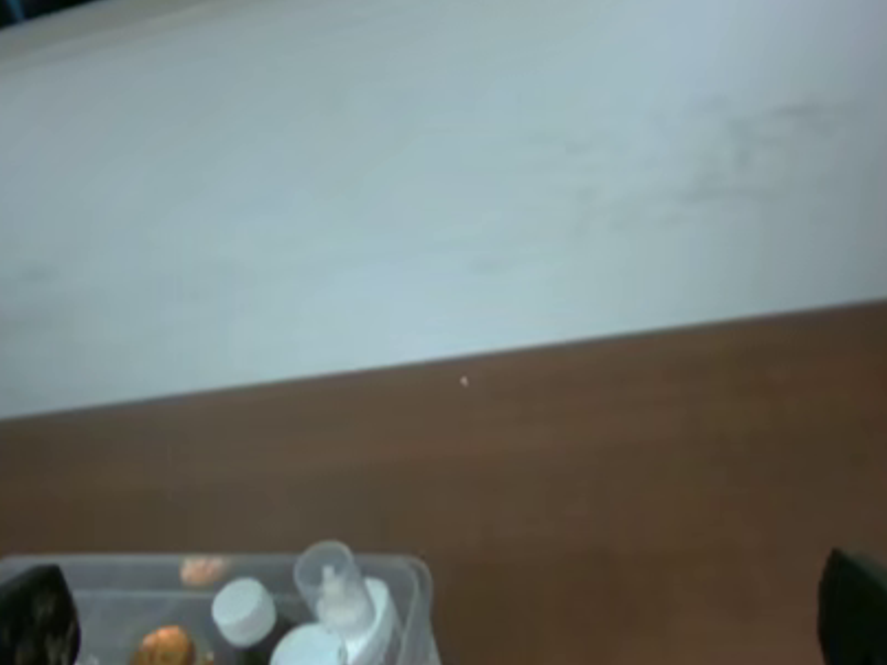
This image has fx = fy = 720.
[request] How far are the tips of the gripper jaws from the black bottle in centimeters? Answer in JSON.
[reply] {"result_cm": 31.0}
[request] fingertips to the container located at (133, 597), forward component along the gripper's pointing direction only in centimeters? Answer in JSON.
[reply] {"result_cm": 28.1}
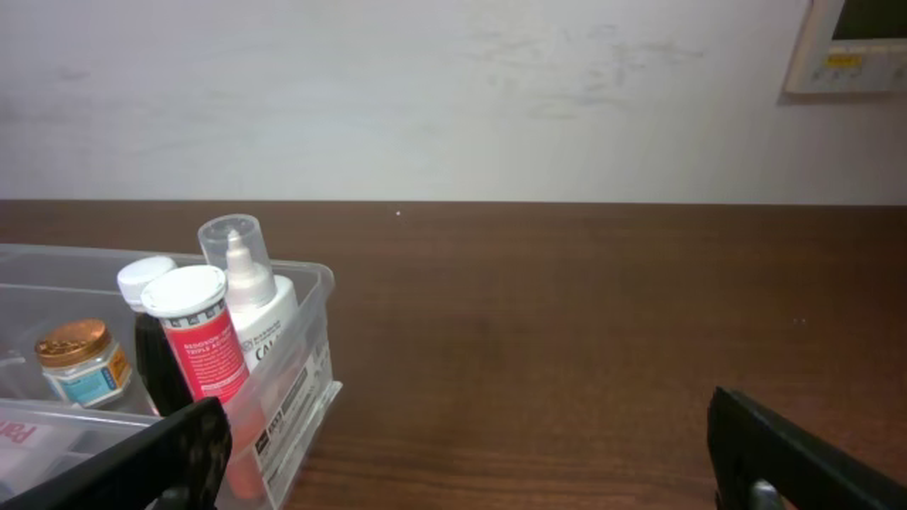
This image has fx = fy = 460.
[request] How far are the tips of the gripper jaws from the yellow-topped jar in centimeters? Answer in JSON.
[reply] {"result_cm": 32.1}
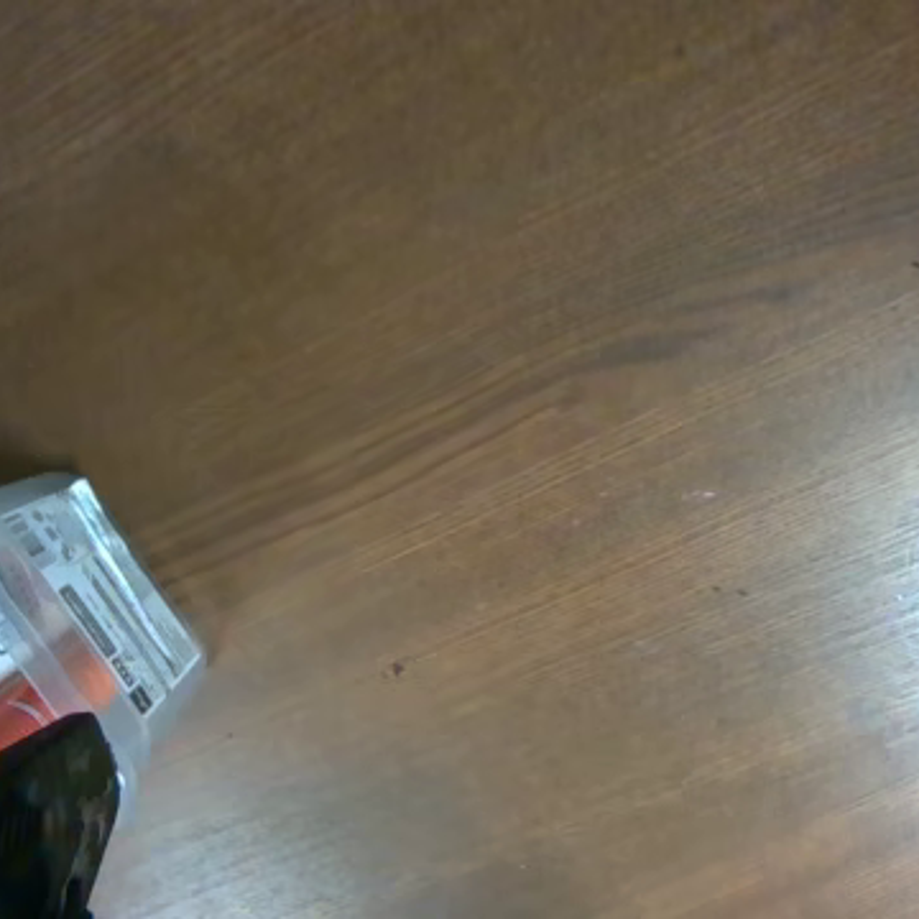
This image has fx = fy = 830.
[request] How far are the tips of the gripper jaws from the container located at (26, 557) in centimeters? Answer in JSON.
[reply] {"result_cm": 26.0}
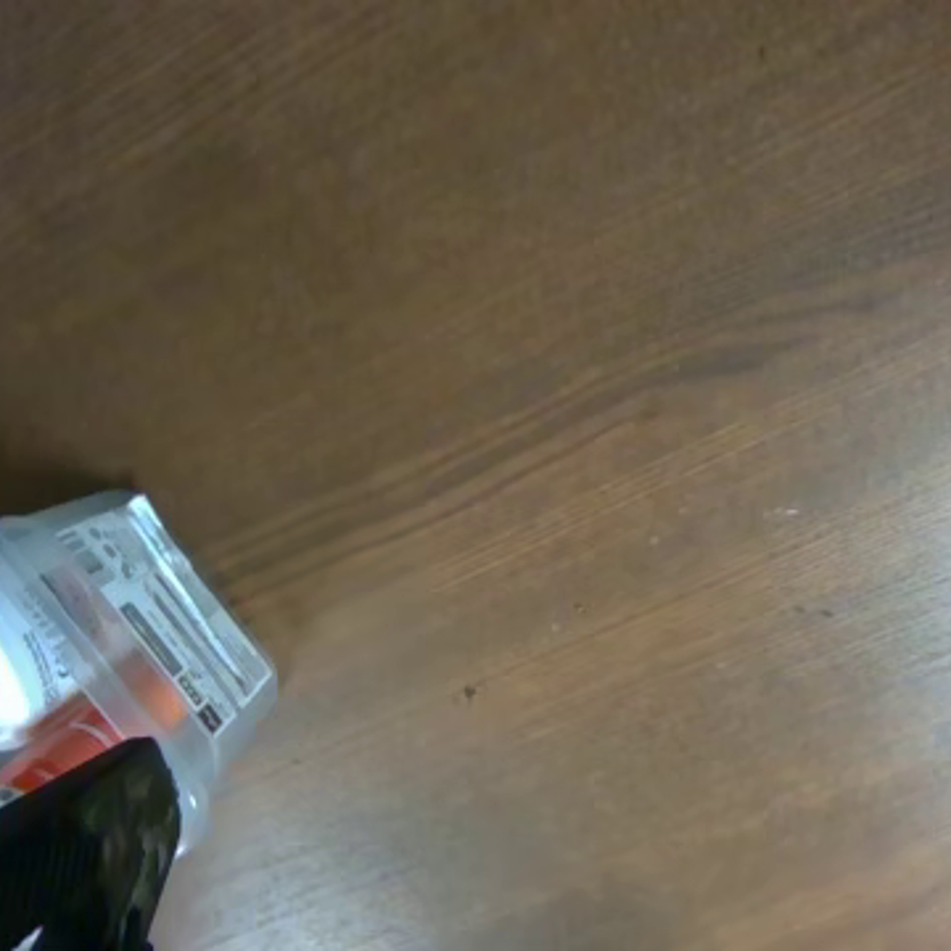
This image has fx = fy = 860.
[request] How far are the tips of the gripper jaws from the container located at (9, 619) in centimeters? Answer in JSON.
[reply] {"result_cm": 24.3}
